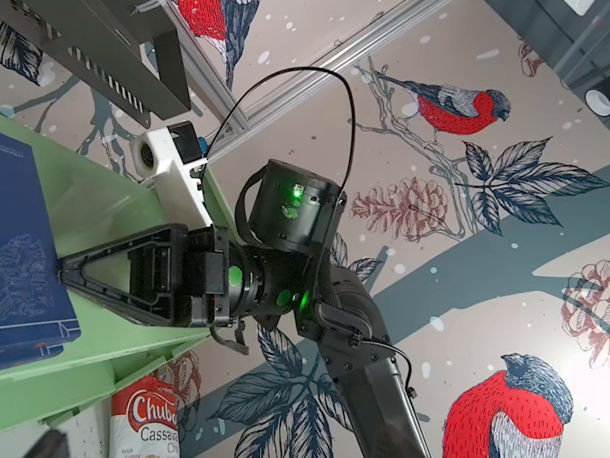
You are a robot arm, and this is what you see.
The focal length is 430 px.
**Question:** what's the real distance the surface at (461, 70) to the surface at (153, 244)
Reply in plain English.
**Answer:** About 775 millimeters, straight-line.

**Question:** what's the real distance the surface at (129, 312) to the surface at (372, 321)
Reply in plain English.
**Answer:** About 197 millimeters, straight-line.

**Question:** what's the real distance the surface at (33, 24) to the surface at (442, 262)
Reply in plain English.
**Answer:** About 733 millimeters, straight-line.

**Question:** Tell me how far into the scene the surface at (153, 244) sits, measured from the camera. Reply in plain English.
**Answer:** About 290 millimeters.

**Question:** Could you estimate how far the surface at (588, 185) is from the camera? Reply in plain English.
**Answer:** Around 824 millimeters.

